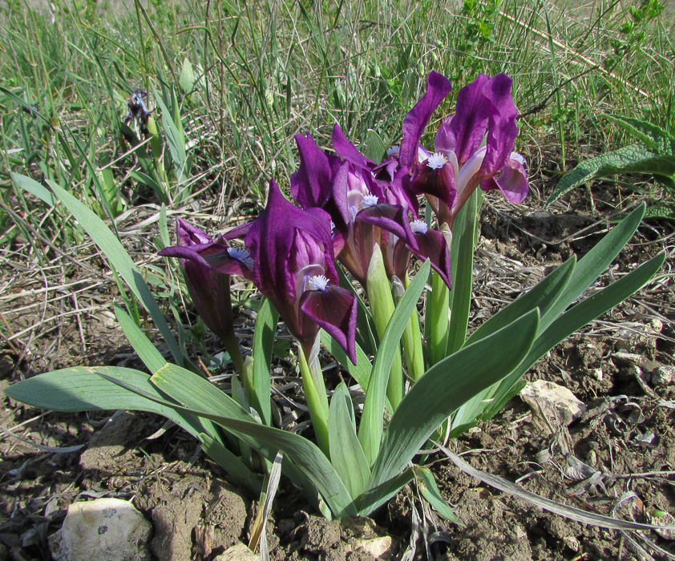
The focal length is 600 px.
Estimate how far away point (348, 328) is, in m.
0.177
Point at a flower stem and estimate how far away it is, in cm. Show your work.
Pixel: (383, 317)
Opposite edges: (375, 245), (394, 410)
Span in pixels = sqrt((394 - 375)^2 + (410 - 245)^2) = 166 px
True span: about 6.0 cm
Distance = focal length * true span / span in pixels = 600 * 6.0 / 166 = 21.7 cm
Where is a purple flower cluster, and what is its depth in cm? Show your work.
Pixel: (359, 213)
Opposite edges: (199, 312), (513, 120)
Span in pixels = sqrt((513 - 199)^2 + (312 - 120)^2) = 368 px
True span: about 12.6 cm
Distance = focal length * true span / span in pixels = 600 * 12.6 / 368 = 20.5 cm
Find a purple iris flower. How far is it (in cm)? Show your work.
Pixel: (300, 272)
Opposite edges: (269, 183), (354, 363)
Span in pixels = sqrt((354 - 269)^2 + (363 - 183)^2) = 199 px
True span: about 6.0 cm
Distance = focal length * true span / span in pixels = 600 * 6.0 / 199 = 18.1 cm
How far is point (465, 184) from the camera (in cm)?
22.6
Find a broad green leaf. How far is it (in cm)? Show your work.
Pixel: (260, 438)
Opposite edges: (108, 376), (353, 506)
Span in pixels = sqrt((353 - 108)^2 + (506 - 376)^2) = 277 px
True span: about 9.2 cm
Distance = focal length * true span / span in pixels = 600 * 9.2 / 277 = 19.9 cm
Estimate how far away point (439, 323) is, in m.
0.249
